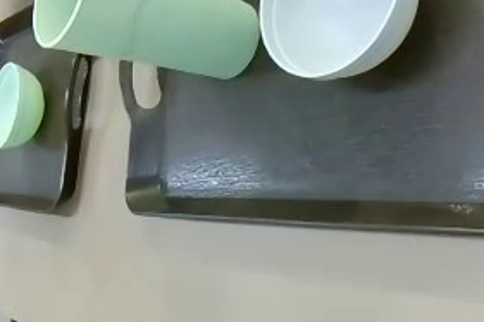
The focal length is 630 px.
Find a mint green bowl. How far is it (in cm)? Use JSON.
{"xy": [18, 100], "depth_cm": 72.3}
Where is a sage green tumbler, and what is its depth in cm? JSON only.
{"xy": [109, 0], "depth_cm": 38.5}
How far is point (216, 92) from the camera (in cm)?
52.6
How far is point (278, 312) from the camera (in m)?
0.45
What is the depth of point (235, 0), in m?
0.47
